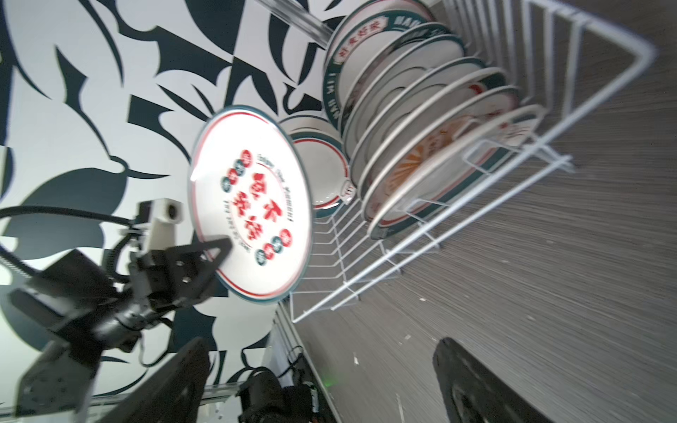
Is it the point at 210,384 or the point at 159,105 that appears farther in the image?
the point at 210,384

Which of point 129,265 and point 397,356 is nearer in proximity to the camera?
point 129,265

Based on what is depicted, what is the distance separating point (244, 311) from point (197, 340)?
0.724 metres

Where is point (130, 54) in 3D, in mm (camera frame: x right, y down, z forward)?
(-421, -319, 508)

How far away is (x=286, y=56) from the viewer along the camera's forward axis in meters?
0.628

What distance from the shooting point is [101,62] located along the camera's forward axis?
491mm

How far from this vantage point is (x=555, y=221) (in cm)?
22.3

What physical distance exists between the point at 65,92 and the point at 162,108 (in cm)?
16.5

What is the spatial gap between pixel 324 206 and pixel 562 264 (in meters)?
0.393

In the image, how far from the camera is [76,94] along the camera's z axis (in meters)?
0.484

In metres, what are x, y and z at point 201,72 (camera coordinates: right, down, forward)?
(-0.298, -0.314, 0.565)

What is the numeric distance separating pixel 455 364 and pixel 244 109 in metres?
0.235

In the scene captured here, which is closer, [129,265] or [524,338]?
[524,338]

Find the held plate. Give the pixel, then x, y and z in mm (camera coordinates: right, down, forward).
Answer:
(252, 205), at (-83, -9, 266)

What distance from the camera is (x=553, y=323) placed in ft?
0.696

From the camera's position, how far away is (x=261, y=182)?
248mm

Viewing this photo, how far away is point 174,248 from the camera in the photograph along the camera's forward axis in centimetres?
29.1

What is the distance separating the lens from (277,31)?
60.8cm
